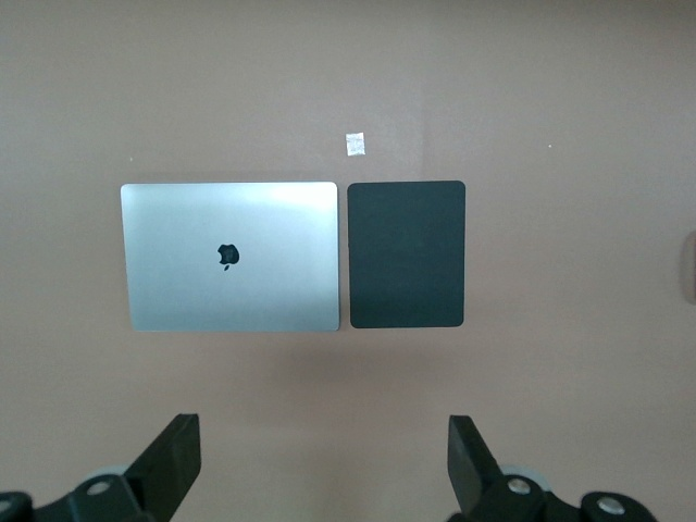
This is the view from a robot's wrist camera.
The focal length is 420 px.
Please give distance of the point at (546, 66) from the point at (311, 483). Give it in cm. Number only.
68.9

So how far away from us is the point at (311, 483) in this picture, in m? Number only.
0.649

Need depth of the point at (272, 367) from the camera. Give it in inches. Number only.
24.6

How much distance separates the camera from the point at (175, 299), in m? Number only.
0.609

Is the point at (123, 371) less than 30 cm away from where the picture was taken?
No.

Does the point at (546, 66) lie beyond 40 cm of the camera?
Yes.

